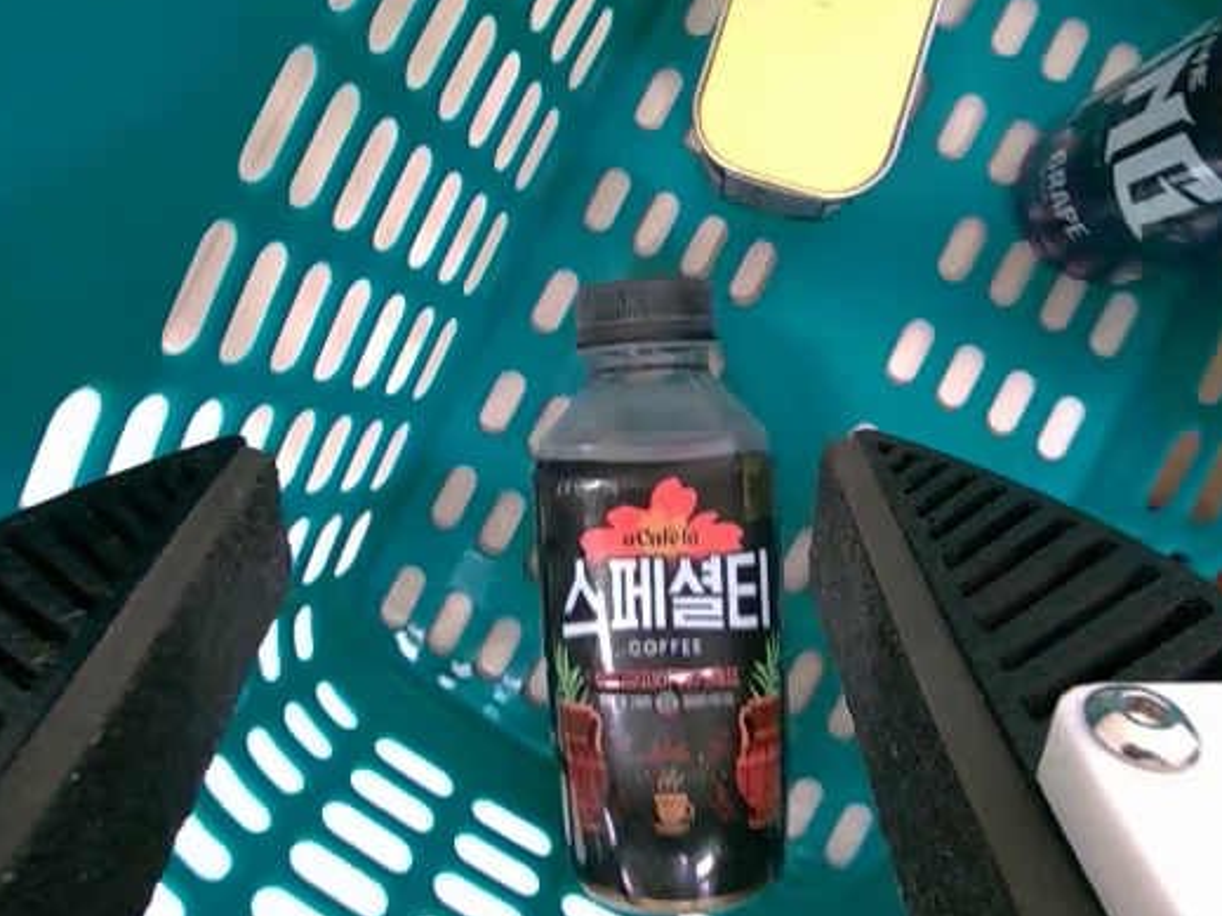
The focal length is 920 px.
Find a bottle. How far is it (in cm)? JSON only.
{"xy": [653, 469], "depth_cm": 22.9}
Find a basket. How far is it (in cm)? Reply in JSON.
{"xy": [267, 128], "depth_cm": 15.8}
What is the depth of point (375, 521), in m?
0.287
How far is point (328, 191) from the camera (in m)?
0.186
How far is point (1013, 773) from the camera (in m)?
0.069
